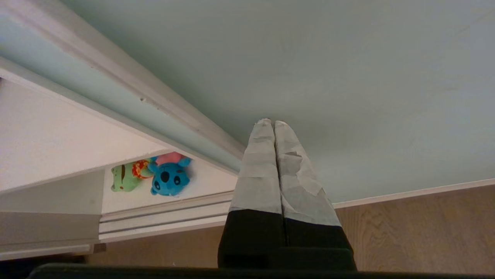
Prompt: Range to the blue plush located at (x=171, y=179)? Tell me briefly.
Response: From the viewpoint of this photo, the blue plush located at (x=171, y=179) is 0.852 m away.

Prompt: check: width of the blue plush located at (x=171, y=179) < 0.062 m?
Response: No

